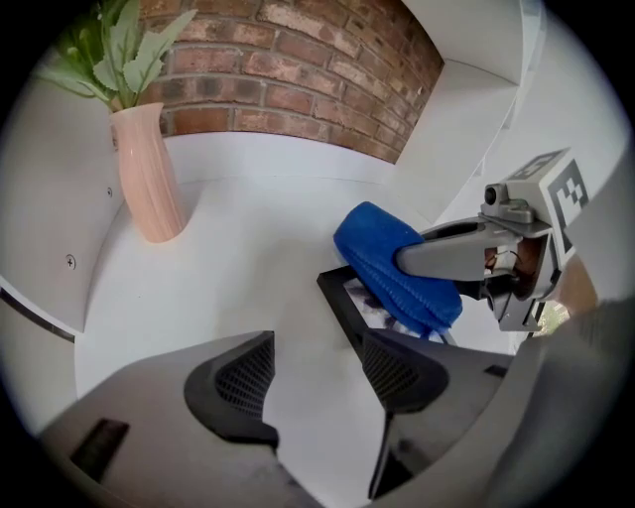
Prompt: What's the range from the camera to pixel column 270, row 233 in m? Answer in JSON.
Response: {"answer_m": 0.170}

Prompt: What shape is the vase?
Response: The vase is tall and slender, with a ribbed surface.

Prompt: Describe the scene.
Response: A wrist or gripper camera looks into a white shelf-like space with a brick-patterned wall at the back. A pink vase with leaves stands on the left, while a second gripper on the right holds a blue cloth over a black-framed object. Grey jaws with black ridged pads are in the foreground.

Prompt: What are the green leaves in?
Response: A pink vase

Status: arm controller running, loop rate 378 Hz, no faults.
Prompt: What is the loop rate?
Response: The loop rate is 378 Hz.

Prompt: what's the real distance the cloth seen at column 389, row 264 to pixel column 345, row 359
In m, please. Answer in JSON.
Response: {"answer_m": 0.091}

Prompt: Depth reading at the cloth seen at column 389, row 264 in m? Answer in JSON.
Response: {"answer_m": 0.130}

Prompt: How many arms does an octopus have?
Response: Eight arms

